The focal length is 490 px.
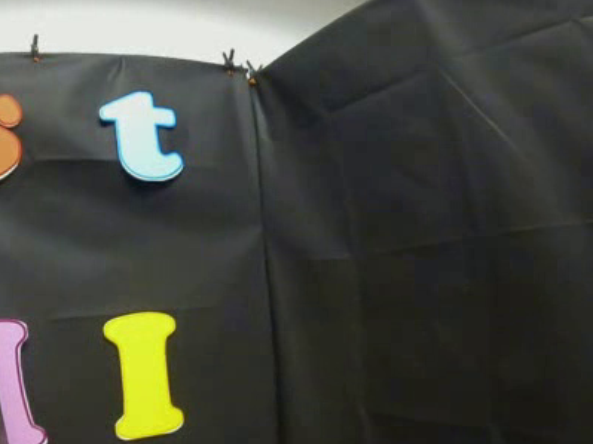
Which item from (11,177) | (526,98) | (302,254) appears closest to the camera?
(526,98)

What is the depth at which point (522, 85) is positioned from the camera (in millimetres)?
209

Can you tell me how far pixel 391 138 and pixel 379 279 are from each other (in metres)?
0.09

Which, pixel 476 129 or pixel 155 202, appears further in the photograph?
pixel 155 202

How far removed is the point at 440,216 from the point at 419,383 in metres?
0.10

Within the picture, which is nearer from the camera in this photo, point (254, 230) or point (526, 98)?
point (526, 98)

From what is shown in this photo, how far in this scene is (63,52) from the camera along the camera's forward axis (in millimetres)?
310

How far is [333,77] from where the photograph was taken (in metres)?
0.31

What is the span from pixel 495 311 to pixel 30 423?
26.4 cm

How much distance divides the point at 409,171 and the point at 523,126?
0.07 m

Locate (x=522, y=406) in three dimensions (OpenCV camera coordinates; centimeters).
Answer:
(11.1, 8.7, 19.1)

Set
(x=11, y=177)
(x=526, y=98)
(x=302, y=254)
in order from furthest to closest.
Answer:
(x=302, y=254) → (x=11, y=177) → (x=526, y=98)

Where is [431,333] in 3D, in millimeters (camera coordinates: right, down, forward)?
(73, 61, 237)

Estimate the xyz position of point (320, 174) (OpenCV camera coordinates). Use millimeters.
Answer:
(17, -36, 316)

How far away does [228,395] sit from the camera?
292 mm

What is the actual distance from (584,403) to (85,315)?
0.28m

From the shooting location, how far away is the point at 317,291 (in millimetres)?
303

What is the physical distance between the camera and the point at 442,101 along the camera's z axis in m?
0.24

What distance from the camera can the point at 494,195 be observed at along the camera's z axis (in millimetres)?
219

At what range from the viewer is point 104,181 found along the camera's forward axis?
0.29 meters

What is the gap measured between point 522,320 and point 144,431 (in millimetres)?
229

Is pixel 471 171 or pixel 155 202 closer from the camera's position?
pixel 471 171

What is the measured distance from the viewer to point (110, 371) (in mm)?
256
